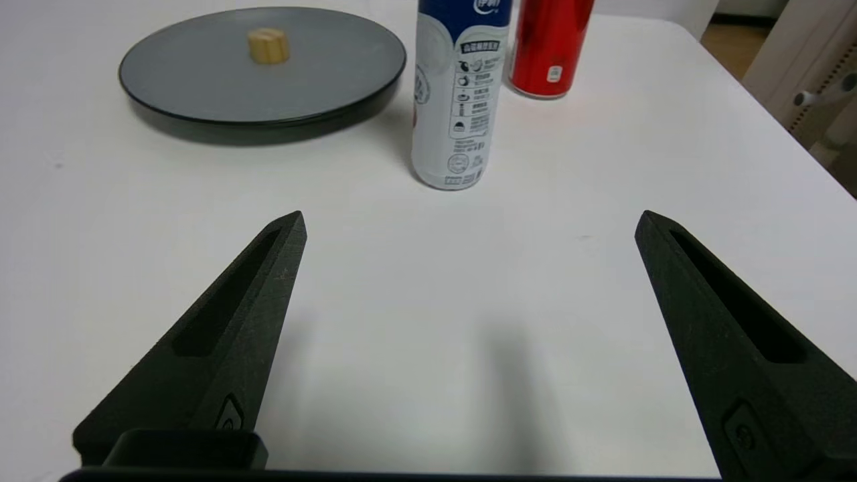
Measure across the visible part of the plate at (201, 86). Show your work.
Real span: about 22.4 cm
Opposite edges: (119, 67), (404, 67)
Apparent span = 404 - 119 = 285 px
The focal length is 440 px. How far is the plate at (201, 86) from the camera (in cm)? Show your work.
Depth = focal length * real span / apparent span = 440 * 22.4 / 285 = 34.6 cm
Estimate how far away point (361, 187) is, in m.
0.288
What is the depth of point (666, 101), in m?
0.403
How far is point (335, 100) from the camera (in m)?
0.347
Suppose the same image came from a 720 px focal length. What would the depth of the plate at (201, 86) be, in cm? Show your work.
Depth = focal length * real span / apparent span = 720 * 22.4 / 285 = 56.6 cm
